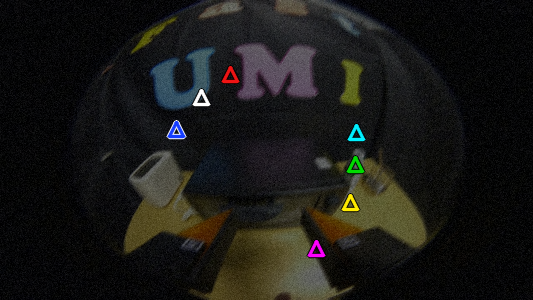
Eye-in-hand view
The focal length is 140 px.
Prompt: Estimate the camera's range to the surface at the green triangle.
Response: 324 millimetres.

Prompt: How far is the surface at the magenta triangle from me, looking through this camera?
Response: 84 millimetres.

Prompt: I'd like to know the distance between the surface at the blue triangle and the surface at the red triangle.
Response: 407 millimetres.

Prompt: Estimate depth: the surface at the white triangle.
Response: 519 millimetres.

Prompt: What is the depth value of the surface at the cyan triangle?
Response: 744 millimetres.

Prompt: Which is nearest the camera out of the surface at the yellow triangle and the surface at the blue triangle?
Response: The surface at the yellow triangle.

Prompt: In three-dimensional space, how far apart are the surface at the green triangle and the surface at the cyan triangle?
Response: 568 millimetres.

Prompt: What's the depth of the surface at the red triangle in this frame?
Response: 488 millimetres.

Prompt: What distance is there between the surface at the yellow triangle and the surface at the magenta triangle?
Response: 371 millimetres.

